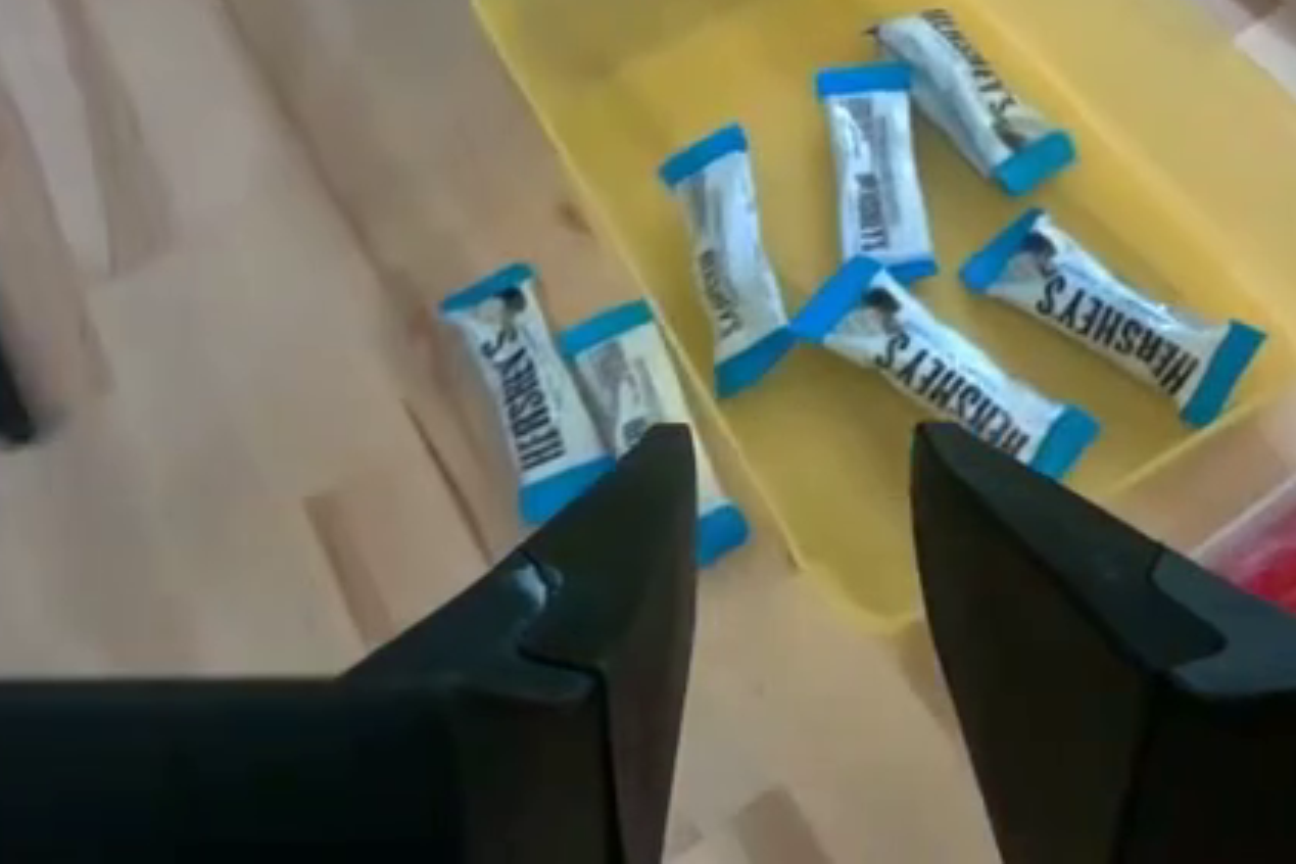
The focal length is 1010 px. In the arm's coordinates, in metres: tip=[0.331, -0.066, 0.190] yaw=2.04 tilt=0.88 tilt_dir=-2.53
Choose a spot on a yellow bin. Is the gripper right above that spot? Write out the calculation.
Yellow bin: pixel (666, 16)
Spot straight below the gripper: (885, 716)
Offset right in the image ≈ -0.065 m
Offset up in the image ≈ 0.250 m
Image right, in the arm's axes = (cos(yaw), sin(yaw)) = (cos(2.04), sin(2.04)) = (-0.452, 0.892)
Image up, in the arm's axes = (-sin(yaw), cos(yaw)) = (-0.892, -0.452)
Move = offset right × image right + offset up × image up = -0.065 × (-0.452, 0.892) + 0.250 × (-0.892, -0.452) = (-0.194, -0.171) m
New position = tip + move = (0.331, -0.066) + (-0.194, -0.171) = (0.137, -0.237) m
Length of the move = √((-0.194)² + (-0.171)²) = 0.259 m
Lined up (within 0.02 m)? 0.259 ≥ 0.02, so no
